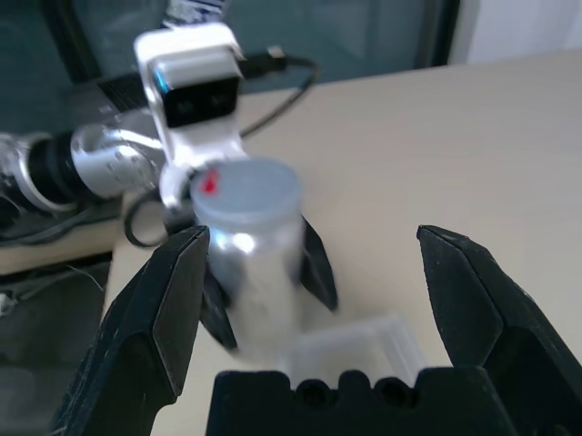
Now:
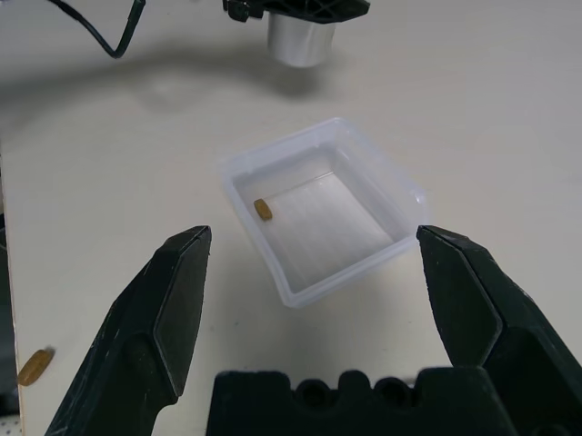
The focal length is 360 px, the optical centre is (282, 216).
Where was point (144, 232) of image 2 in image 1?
[193, 387]
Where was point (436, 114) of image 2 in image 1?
hidden
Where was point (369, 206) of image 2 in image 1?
hidden
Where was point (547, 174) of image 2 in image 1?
out of view
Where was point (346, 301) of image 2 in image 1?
out of view
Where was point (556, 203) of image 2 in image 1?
out of view
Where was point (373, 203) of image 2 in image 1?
hidden
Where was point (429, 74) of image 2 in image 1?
[503, 258]
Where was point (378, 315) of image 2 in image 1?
out of view
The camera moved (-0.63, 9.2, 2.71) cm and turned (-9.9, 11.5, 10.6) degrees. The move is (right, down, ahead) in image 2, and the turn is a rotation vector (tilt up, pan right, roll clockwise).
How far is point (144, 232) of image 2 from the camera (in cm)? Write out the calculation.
Same point in image 1: (193, 387)
Lens distortion: small
Corrected for the turn = (193, 387) rotated by (9.9, -11.5, -10.6) degrees = (149, 344)
Shift in y = 344 - 232 = 112 px
Pixels from centre = 344 - 216 = 128 px
Depth = (focal length * move down - pixels from centre * move ahead) / shift = (360 * 9.2 - 128 * 2.71) / 112 = (3312 - 346.88) / 112 = 2965.12 / 112 = 26.5 cm
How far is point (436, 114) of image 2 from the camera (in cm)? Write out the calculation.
Same point in image 1: hidden, so can't triangulate
Estimated depth ≈ 33.1 cm
